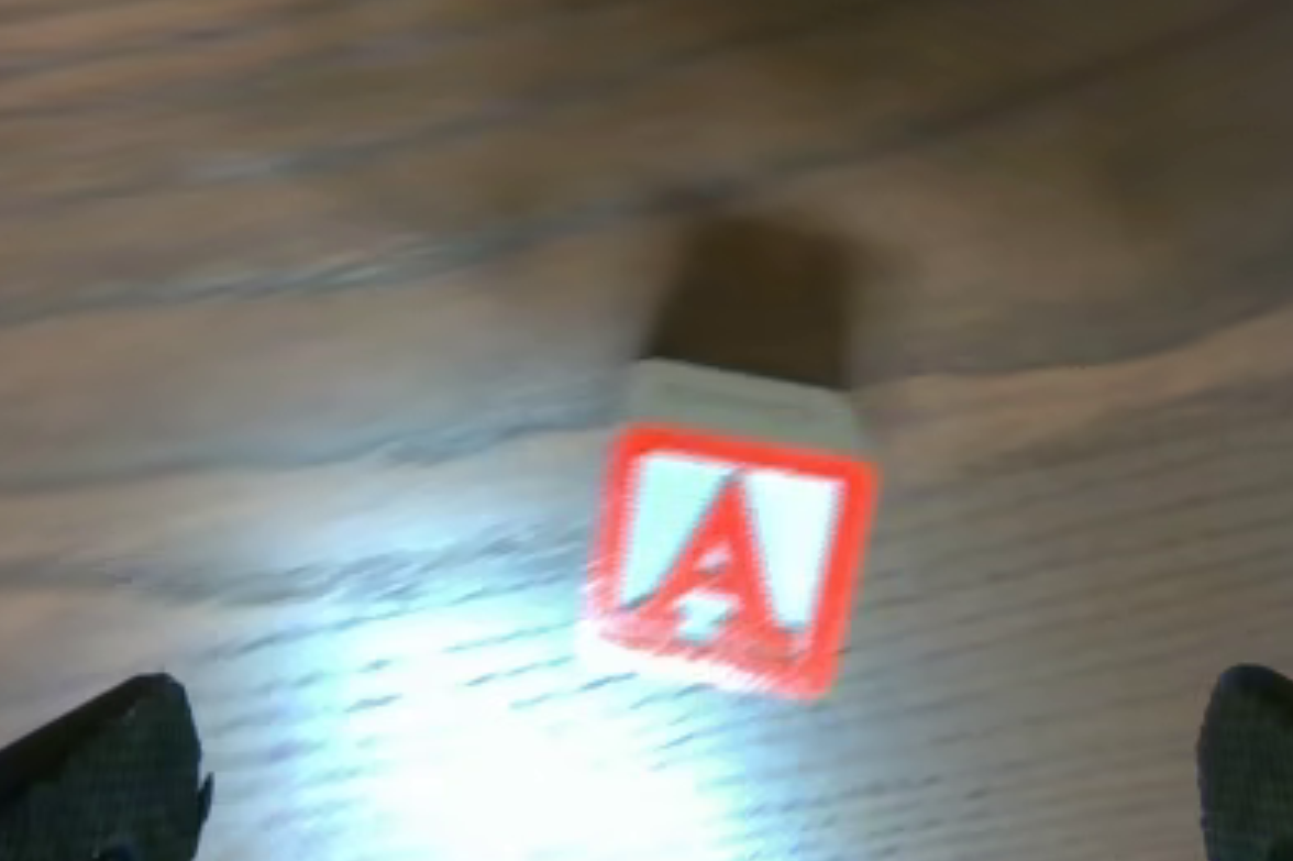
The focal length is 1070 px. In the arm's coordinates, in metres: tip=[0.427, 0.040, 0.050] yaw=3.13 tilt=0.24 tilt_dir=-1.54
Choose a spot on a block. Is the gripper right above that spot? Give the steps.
Block: at (740, 470)
Going straight down, the gripper lands at: (685, 615)
Gap right in the image ≈ 0.006 m
Gap up in the image ≈ 0.017 m
Image right, in the arm's axes = (cos(yaw), sin(yaw)) = (cos(3.13), sin(3.13)) = (-1.000, 0.012)
Image up, in the arm's axes = (-sin(yaw), cos(yaw)) = (-0.012, -1.000)
Move = gap right × image right + gap up × image up = 0.006 × (-1.000, 0.012) + 0.017 × (-0.012, -1.000) = (-0.006, -0.017) m
Goal = tip + move = (0.427, 0.040) + (-0.006, -0.017) = (0.421, 0.023) m
Distance to move = √((-0.006)² + (-0.017)²) = 0.018 m
Lined up (within 0.02 m)? 0.018 < 0.02, so yes
